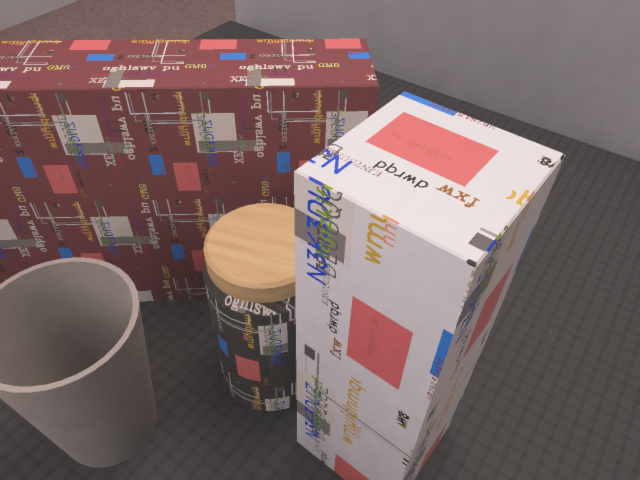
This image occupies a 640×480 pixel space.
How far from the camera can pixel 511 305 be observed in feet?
1.36

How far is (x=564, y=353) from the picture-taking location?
1.265ft

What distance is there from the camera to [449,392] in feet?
0.83

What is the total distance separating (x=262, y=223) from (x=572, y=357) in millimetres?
251

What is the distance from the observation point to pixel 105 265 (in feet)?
0.94

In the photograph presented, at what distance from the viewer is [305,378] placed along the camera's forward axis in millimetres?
273

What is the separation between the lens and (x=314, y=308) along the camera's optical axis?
0.23 m

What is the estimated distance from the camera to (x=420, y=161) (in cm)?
18.8

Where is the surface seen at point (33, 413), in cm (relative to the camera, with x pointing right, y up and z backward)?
(-13.6, -8.2, -25.3)

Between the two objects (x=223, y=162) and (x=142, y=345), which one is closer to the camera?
(x=142, y=345)

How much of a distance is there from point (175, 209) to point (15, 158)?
0.311ft

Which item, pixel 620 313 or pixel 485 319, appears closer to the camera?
pixel 485 319

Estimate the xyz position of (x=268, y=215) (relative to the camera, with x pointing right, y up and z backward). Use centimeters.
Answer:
(-2.8, 1.4, -29.5)

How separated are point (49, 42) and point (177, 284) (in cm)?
17.9

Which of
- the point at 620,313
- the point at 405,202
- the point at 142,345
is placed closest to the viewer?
the point at 405,202

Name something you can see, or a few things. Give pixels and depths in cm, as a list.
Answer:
- box (404, 277): 17.8 cm
- jar (254, 303): 27.1 cm

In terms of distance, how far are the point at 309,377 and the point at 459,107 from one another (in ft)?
1.48

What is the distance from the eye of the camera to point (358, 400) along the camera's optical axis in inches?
9.81
